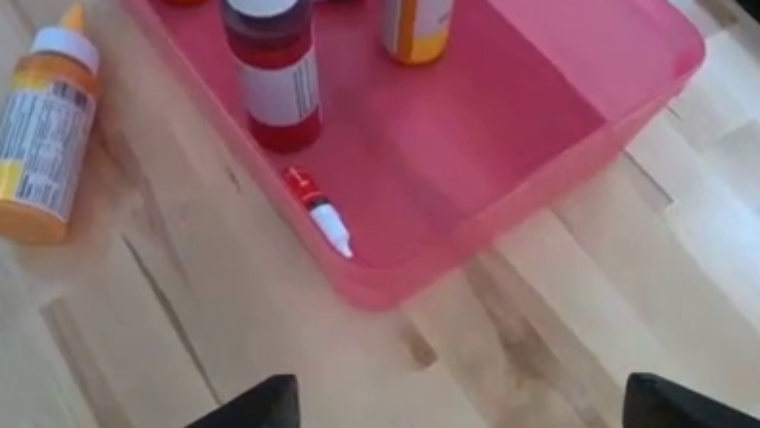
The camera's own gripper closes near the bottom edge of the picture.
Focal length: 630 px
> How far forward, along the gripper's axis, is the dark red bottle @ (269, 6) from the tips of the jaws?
14.8 cm forward.
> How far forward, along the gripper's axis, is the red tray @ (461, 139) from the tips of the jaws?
22.4 cm forward.
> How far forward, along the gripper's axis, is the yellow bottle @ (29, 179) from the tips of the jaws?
15.5 cm forward.
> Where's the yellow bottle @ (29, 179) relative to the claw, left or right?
The yellow bottle @ (29, 179)? left.
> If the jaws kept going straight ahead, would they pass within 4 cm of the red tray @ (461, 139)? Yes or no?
Yes.
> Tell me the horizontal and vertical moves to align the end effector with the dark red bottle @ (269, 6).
6.3 cm to the left and 7.7 cm up, then it's aligned.
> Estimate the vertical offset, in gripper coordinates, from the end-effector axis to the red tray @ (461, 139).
The up/down move of the end effector in its own frame that lines it up with the red tray @ (461, 139) is 2.3 cm up.
